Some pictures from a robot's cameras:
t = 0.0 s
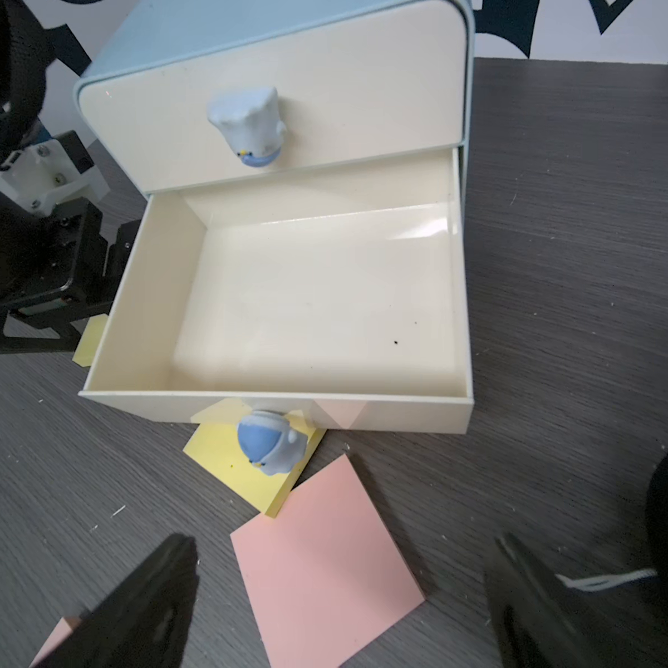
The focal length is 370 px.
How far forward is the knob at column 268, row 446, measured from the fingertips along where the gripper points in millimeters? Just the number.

58

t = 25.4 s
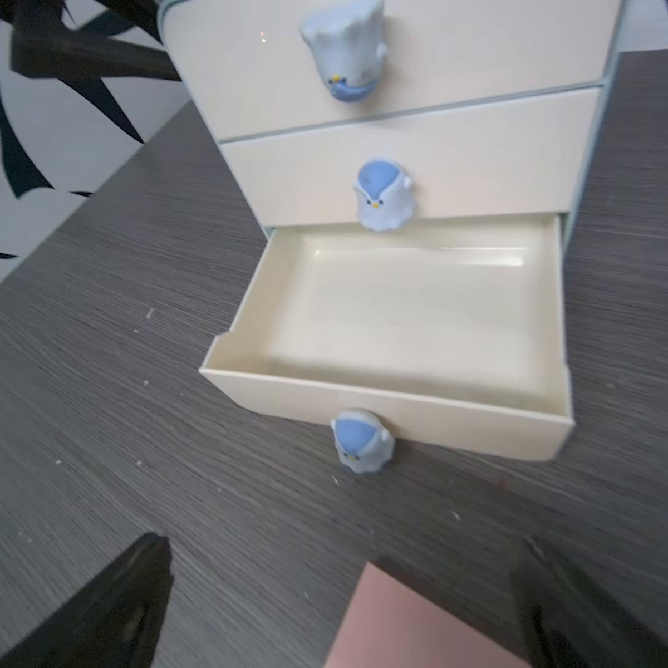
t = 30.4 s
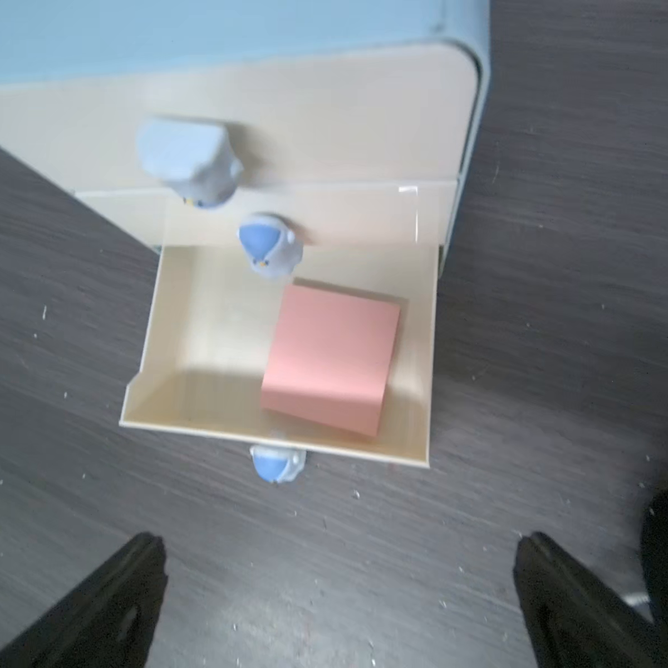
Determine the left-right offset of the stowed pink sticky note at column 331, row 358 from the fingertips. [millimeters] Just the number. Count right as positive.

-12

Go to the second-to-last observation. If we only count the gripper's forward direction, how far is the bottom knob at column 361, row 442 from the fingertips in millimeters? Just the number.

66

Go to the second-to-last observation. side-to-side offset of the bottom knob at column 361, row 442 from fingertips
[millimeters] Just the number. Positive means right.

+5

